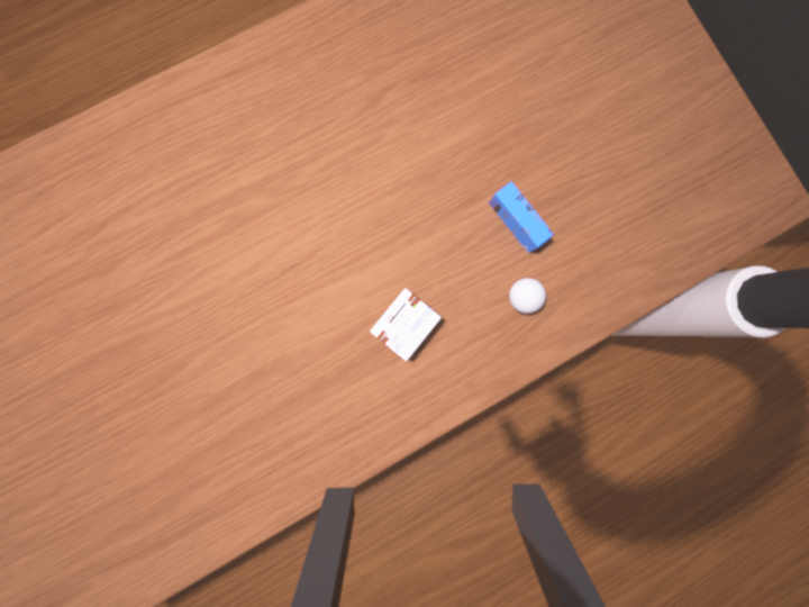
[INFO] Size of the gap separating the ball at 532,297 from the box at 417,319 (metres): 0.090 m
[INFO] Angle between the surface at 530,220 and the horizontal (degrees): 0 degrees
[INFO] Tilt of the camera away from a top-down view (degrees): 5 degrees
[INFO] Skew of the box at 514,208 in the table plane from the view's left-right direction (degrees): 52 degrees
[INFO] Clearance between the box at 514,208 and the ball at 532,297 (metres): 0.037 m
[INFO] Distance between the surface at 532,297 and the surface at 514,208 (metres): 0.110 m
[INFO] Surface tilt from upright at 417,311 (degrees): 90 degrees
